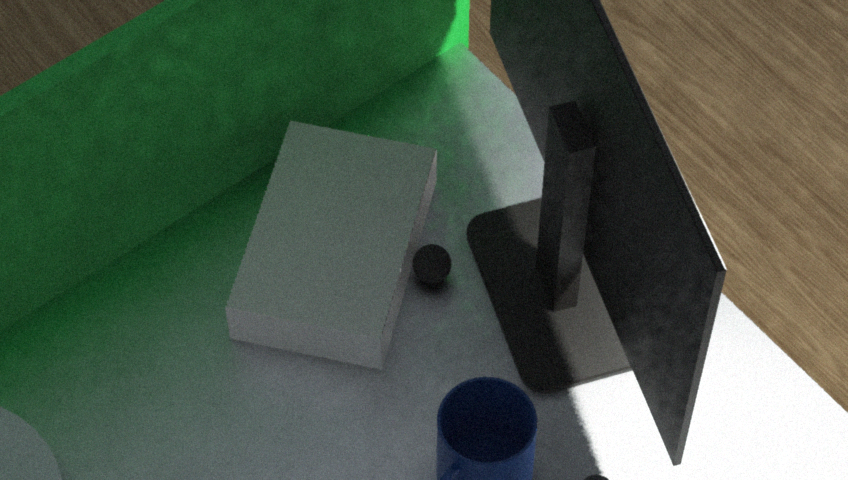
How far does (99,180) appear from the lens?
6.259 feet

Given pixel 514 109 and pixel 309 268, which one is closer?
pixel 309 268

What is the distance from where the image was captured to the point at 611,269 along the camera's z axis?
1.812m

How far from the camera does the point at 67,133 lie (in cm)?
182.3

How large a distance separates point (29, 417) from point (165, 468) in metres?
0.148

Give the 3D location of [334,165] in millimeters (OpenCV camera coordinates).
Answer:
(-92, -76, 2011)

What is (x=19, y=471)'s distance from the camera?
1876mm

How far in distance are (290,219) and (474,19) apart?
1124mm

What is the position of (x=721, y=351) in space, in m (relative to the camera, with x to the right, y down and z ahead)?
(0.297, 0.111, 1.958)

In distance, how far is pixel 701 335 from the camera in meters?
1.586

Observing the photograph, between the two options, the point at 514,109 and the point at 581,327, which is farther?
the point at 514,109

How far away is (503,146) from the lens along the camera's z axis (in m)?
2.098

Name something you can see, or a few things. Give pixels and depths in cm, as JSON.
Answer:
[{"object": "monitor", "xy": [600, 217], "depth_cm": 180.3}, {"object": "box", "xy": [333, 245], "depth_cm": 195.7}]

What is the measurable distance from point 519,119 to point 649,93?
87.0 cm

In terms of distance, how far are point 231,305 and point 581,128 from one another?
40.0 centimetres

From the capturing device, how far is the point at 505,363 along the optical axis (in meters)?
1.951

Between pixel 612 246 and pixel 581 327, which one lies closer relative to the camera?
pixel 612 246

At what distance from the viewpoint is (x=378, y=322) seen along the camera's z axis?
190.8cm
